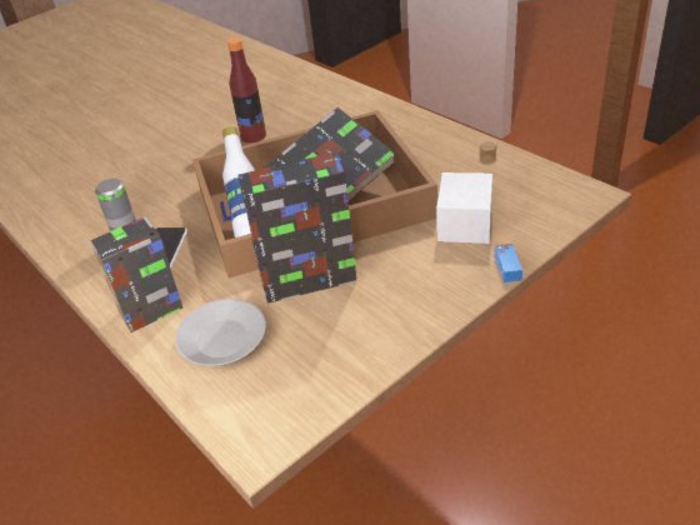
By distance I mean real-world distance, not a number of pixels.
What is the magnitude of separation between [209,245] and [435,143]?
531 millimetres

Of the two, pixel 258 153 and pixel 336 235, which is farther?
pixel 258 153

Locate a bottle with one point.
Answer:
(245, 95)

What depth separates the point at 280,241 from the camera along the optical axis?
1.165 meters

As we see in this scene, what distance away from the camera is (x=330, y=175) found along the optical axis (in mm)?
1112

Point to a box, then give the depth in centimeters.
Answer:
(300, 226), 115.7 centimeters

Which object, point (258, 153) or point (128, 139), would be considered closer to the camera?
point (258, 153)

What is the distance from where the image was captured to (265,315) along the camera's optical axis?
48.02 inches

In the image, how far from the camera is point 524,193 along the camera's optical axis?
140.8 centimetres

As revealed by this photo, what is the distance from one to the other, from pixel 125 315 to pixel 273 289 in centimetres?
24.6

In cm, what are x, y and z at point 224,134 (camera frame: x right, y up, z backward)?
(-23.7, 24.2, -137.4)

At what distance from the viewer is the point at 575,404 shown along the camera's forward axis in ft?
7.128

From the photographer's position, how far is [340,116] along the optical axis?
4.691 feet

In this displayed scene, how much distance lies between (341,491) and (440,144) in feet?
3.286

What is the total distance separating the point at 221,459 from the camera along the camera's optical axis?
3.328 ft

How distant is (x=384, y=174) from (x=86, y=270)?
1.999ft

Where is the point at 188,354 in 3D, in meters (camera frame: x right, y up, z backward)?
(-0.254, -0.144, -1.145)

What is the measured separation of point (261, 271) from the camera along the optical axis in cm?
119.3

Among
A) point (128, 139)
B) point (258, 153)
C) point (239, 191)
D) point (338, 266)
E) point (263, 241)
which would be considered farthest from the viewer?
point (128, 139)
